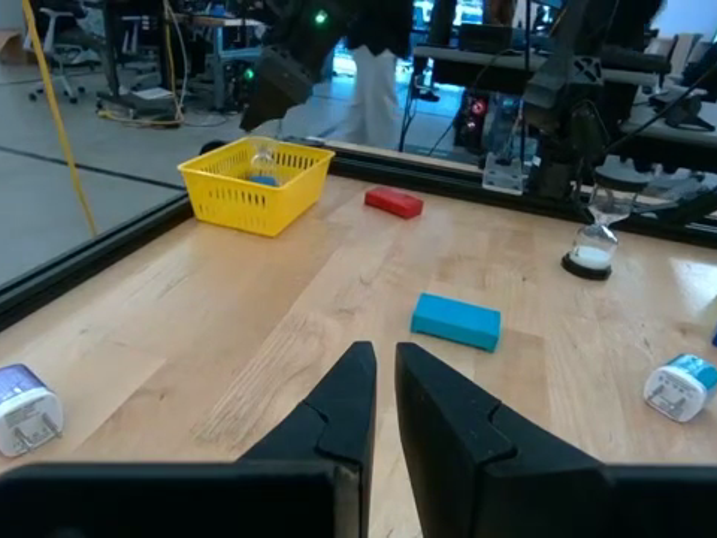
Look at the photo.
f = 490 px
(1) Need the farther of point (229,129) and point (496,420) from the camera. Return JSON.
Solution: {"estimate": "point (229,129)"}
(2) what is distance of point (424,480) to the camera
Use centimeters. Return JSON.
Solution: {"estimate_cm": 8.3}
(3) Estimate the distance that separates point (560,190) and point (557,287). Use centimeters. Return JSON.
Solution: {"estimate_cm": 21.2}
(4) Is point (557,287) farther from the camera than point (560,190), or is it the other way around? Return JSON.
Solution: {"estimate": "point (560,190)"}
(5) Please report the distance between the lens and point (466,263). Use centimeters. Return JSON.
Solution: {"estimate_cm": 46.8}
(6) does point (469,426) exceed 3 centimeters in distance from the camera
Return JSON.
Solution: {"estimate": true}
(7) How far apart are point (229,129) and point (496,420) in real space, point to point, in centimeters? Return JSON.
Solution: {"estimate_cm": 420.6}
